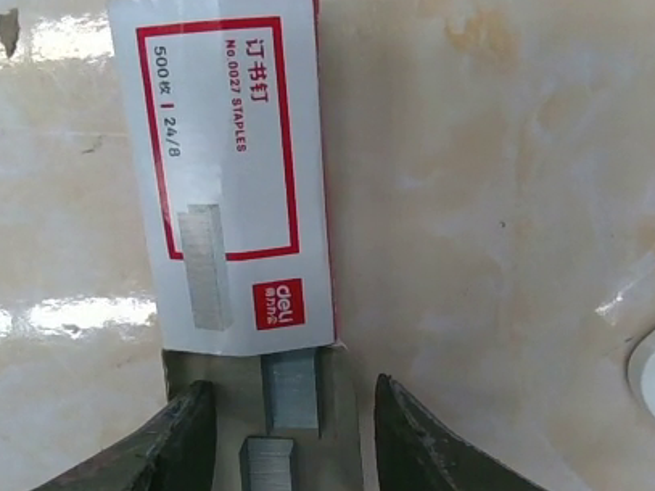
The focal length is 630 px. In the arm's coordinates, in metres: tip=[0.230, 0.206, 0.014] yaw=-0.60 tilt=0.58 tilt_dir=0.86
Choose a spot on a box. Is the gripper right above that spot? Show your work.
Box: at (218, 63)
Where the gripper would land: (296, 395)
Error right in the picture ≈ -0.015 m
Error up in the picture ≈ 0.072 m
Picture right, in the arm's axes = (cos(yaw), sin(yaw)) = (cos(-0.60), sin(-0.60)) = (0.825, -0.565)
Picture up, in the arm's axes = (-sin(yaw), cos(yaw)) = (0.565, 0.825)
Move = error right * picture right + error up * picture up = -0.015 * (0.825, -0.565) + 0.072 * (0.565, 0.825) = (0.028, 0.068) m
Goal = tip + move = (0.230, 0.206) + (0.028, 0.068) = (0.258, 0.274) m
Length of the move = sqrt(0.028^2 + 0.068^2) = 0.074 m
Lined up (within 0.02 m)? 0.074 >= 0.02, so no
